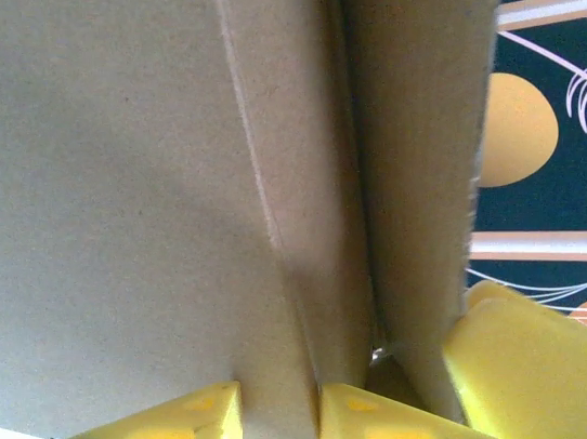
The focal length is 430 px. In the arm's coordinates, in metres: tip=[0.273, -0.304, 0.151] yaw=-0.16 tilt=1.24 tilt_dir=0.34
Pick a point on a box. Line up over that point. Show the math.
Box: pixel (121, 199)
Spot straight below the gripper: (150, 382)
Gap right in the picture ≈ -0.030 m
Gap up in the picture ≈ 0.042 m
Picture right, in the arm's axes = (cos(yaw), sin(yaw)) = (cos(-0.16), sin(-0.16)) = (0.987, -0.159)
Picture up, in the arm's axes = (-sin(yaw), cos(yaw)) = (0.159, 0.987)
Move = gap right × picture right + gap up × picture up = -0.030 × (0.987, -0.159) + 0.042 × (0.159, 0.987) = (-0.023, 0.046) m
Target = tip + move = (0.273, -0.304) + (-0.023, 0.046) = (0.250, -0.258) m
Distance to move = √((-0.023)² + 0.046²) = 0.051 m
Lined up already (within 0.02 m)? 0.051 ≥ 0.02, so no
